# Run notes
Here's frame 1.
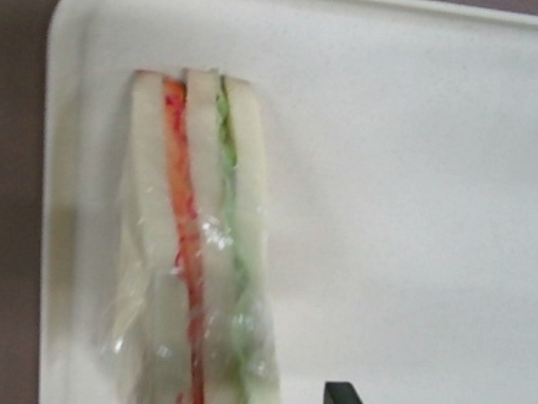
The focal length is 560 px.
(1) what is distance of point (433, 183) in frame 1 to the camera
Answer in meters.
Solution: 0.253
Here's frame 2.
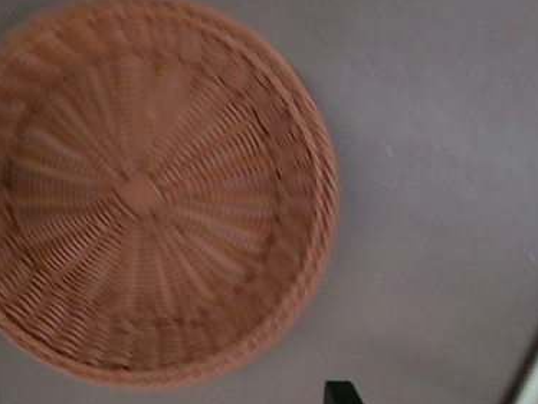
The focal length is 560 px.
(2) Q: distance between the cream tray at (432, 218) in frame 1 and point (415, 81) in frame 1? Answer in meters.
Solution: 0.062
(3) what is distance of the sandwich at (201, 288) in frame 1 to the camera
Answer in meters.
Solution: 0.201
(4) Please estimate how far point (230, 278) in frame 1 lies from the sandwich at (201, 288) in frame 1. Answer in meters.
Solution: 0.012
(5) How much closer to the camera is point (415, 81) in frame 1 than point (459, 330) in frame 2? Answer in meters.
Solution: 0.259
